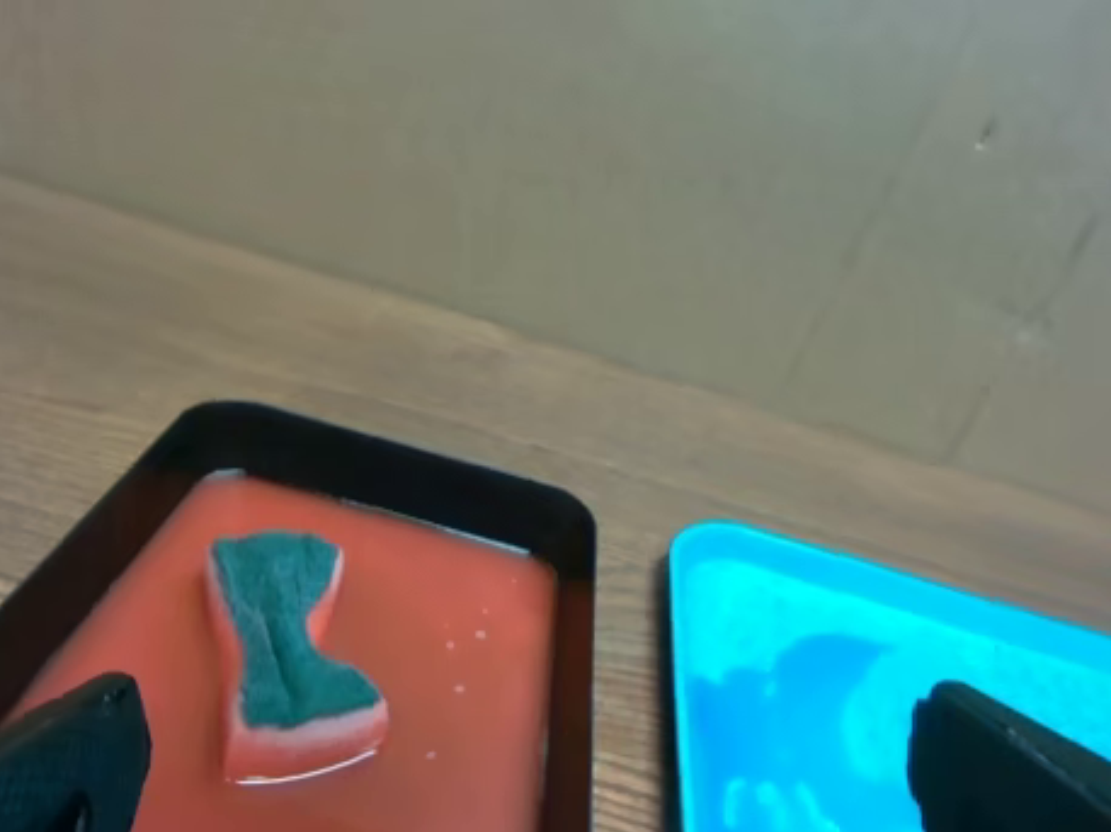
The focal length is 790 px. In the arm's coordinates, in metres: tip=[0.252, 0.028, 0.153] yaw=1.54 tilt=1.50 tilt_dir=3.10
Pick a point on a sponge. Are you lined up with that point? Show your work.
Sponge: pixel (292, 660)
Going straight down, the gripper lands: below the image
Offset right in the image ≈ -0.045 m
Offset up in the image ≈ 0.122 m
Image right, in the arm's axes = (cos(yaw), sin(yaw)) = (cos(1.54), sin(1.54)) = (0.031, 1.000)
Image up, in the arm's axes = (-sin(yaw), cos(yaw)) = (-1.000, 0.031)
Move = offset right · image right + offset up · image up = -0.045 · (0.031, 1.000) + 0.122 · (-1.000, 0.031) = (-0.123, -0.041) m
New position = tip + move = (0.252, 0.028) + (-0.123, -0.041) = (0.129, -0.013) m
Length of the move = √((-0.123)² + (-0.041)²) = 0.130 m
Lined up (within 0.02 m)? 0.130 ≥ 0.02, so no
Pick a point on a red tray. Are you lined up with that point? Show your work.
Red tray: pixel (481, 692)
Going straight down, the gripper lands: below the image
Offset right in the image ≈ 0.023 m
Offset up in the image ≈ 0.147 m
Image right, in the arm's axes = (cos(yaw), sin(yaw)) = (cos(1.54), sin(1.54)) = (0.031, 1.000)
Image up, in the arm's axes = (-sin(yaw), cos(yaw)) = (-1.000, 0.031)
Move = offset right · image right + offset up · image up = 0.023 · (0.031, 1.000) + 0.147 · (-1.000, 0.031) = (-0.146, 0.028) m
New position = tip + move = (0.252, 0.028) + (-0.146, 0.028) = (0.106, 0.056) m
Length of the move = √((-0.146)² + 0.028²) = 0.149 m
Lined up (within 0.02 m)? 0.149 ≥ 0.02, so no
